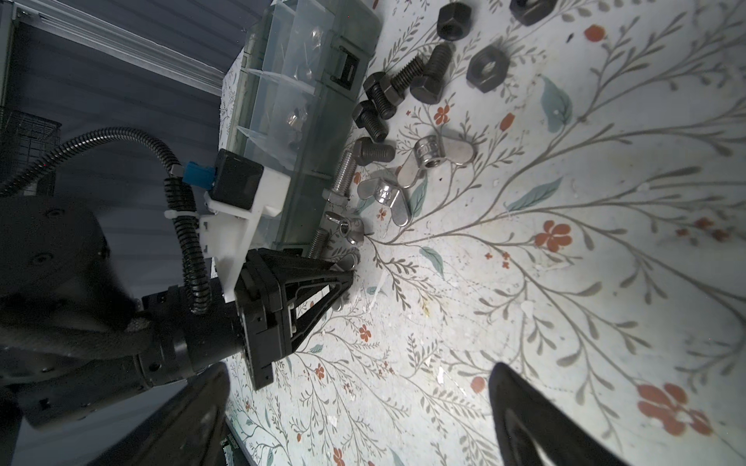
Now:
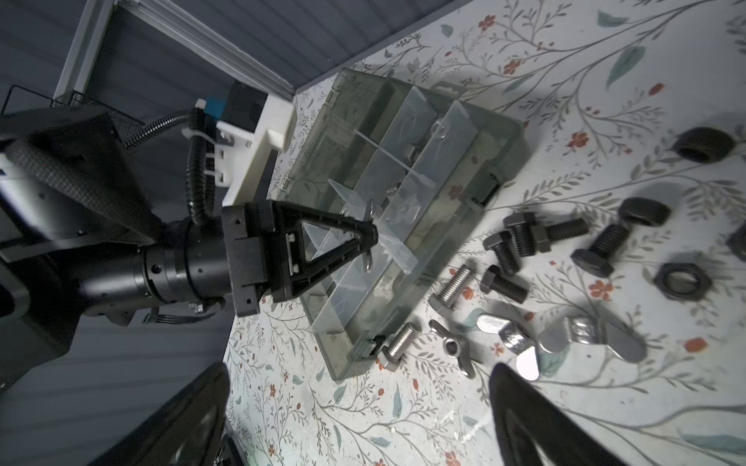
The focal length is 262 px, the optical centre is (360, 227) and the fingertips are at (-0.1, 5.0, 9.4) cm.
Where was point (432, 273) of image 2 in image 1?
[327, 172]
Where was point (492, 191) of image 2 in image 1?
[350, 67]
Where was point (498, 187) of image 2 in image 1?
[361, 64]
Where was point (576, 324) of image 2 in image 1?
[419, 149]
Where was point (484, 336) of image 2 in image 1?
[371, 209]
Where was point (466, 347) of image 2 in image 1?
[361, 226]
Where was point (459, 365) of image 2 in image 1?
[356, 243]
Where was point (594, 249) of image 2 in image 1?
[426, 74]
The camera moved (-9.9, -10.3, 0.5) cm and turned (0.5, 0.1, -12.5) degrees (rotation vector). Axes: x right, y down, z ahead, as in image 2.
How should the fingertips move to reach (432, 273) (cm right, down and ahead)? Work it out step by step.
In image 1: (327, 172)
Lens distortion: small
Without the rotation = (327, 172) rotated by (-0.5, -0.1, 12.5) degrees = (339, 168)
Disparity in y = 168 − 273 = -105 px
Pixels from centre = 168 − 227 = -59 px
Depth = (focal length × move down − pixels from centre × move ahead) / disparity = (262 × (-10.3) − (-59) × 0.5) / (-105) = (-2698.6 − (-29.5)) / (-105) = -2669.1 / (-105) = 25.4 cm
Right of the camera ≈ 7.0 cm
Down from the camera ≈ 4.3 cm
Offset = (right, down, depth) − fingertips = (7.0, 4.3, 25.4) − (-0.1, 5.0, 9.4) = (7.1, -0.7, 16.0) cm
Between the fingers? no
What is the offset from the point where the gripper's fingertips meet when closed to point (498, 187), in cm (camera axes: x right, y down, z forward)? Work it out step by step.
In image 1: (361, 64)
Lens distortion: small
Without the rotation = (361, 64) rotated by (-0.5, -0.1, 12.5) degrees = (395, 71)
Disparity in y = 71 − 187 = -116 px
Pixels from centre = 71 − 227 = -156 px
Depth = (focal length × move down − pixels from centre × move ahead) / disparity = (262 × (-10.3) − (-156) × 0.5) / (-116) = (-2698.6 − (-78)) / (-116) = -2620.6 / (-116) = 22.6 cm
Right of the camera ≈ 12.0 cm
Down from the camera ≈ -3.2 cm
Offset = (right, down, depth) − fingertips = (12.0, -3.2, 22.6) − (-0.1, 5.0, 9.4) = (12.1, -8.2, 13.2) cm
Between the fingers? no
